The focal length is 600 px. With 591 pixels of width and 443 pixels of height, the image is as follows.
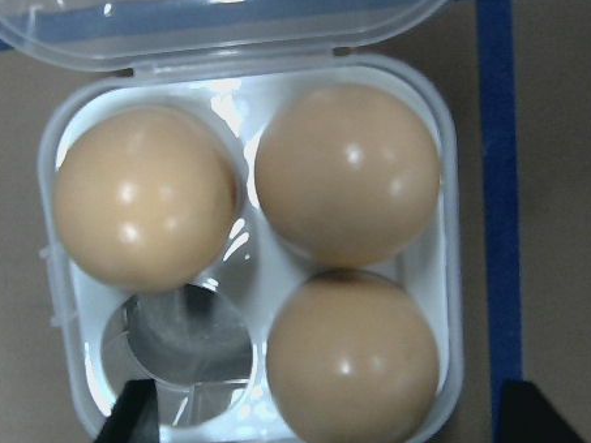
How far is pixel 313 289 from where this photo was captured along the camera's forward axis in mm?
148

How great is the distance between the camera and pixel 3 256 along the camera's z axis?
188 millimetres

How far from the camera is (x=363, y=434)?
0.450ft

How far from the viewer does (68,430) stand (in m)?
0.20

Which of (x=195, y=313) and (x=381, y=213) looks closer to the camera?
(x=381, y=213)

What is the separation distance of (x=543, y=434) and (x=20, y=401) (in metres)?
0.16

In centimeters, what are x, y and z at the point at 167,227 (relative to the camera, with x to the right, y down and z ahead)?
(-2.7, 0.1, 12.4)

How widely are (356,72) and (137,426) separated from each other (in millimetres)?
91

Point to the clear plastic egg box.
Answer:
(84, 409)

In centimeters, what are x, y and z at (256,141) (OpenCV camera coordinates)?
(-0.9, -1.9, 14.3)

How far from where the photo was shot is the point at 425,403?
141 millimetres

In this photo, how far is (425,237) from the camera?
0.15 m

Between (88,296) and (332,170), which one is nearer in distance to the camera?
(332,170)

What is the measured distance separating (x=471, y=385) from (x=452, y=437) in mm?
19

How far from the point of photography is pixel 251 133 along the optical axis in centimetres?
14.3

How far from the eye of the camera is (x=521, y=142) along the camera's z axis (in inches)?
7.05

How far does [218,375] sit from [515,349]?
0.302 ft

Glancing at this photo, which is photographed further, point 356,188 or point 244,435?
point 244,435
